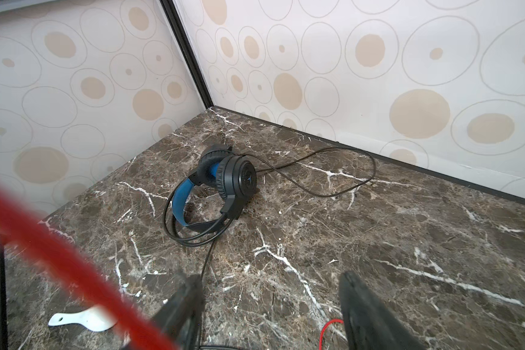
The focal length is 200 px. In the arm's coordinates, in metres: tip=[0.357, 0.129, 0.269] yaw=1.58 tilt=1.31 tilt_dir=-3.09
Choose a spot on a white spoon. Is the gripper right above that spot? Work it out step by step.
White spoon: pixel (94, 317)
Spot straight below the gripper: below the image
Offset right in the image: about -0.342 m
Offset up in the image: about 0.060 m
Image right, in the arm's axes = (cos(yaw), sin(yaw)) = (cos(1.58), sin(1.58)) = (-0.009, 1.000)
Image up, in the arm's axes = (-sin(yaw), cos(yaw)) = (-1.000, -0.009)
Move = offset right * image right + offset up * image up = -0.342 * (-0.009, 1.000) + 0.060 * (-1.000, -0.009) = (-0.057, -0.343) m
New position = tip + move = (0.357, 0.129) + (-0.057, -0.343) = (0.300, -0.214) m
Distance to move = sqrt((-0.057)^2 + (-0.343)^2) = 0.348 m
Lined up (within 0.02 m)? 0.348 >= 0.02, so no
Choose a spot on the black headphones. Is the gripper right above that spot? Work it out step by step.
Black headphones: pixel (225, 170)
Spot straight below the gripper: below the image
Offset right in the image: about -0.121 m
Offset up in the image: about 0.266 m
Image right, in the arm's axes = (cos(yaw), sin(yaw)) = (cos(1.58), sin(1.58)) = (-0.009, 1.000)
Image up, in the arm's axes = (-sin(yaw), cos(yaw)) = (-1.000, -0.009)
Move = offset right * image right + offset up * image up = -0.121 * (-0.009, 1.000) + 0.266 * (-1.000, -0.009) = (-0.265, -0.123) m
New position = tip + move = (0.357, 0.129) + (-0.265, -0.123) = (0.092, 0.006) m
Distance to move = sqrt((-0.265)^2 + (-0.123)^2) = 0.292 m
Lined up (within 0.02 m)? 0.292 >= 0.02, so no
